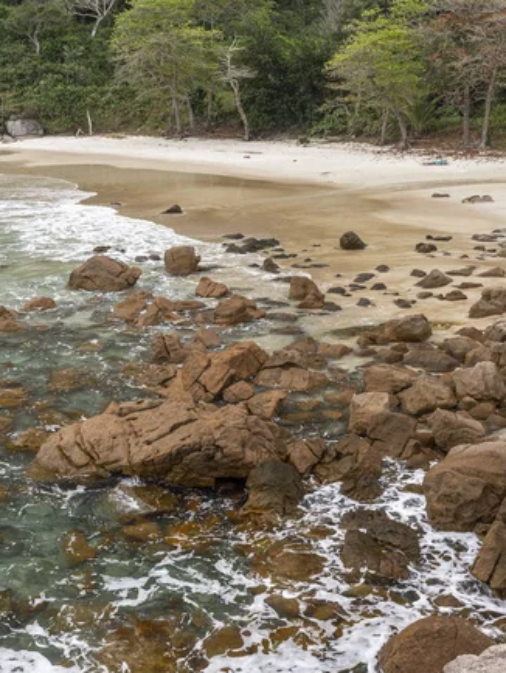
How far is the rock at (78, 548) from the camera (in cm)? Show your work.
Edges: (63, 548), (95, 548)
Real size ≈ 24.5 cm
Size in the image = 95 − 63 = 32 px
Focal length ≈ 690 px
Depth = focal length × real size ÷ size in the image = 690 × 24.5 ÷ 32 = 528.3 cm
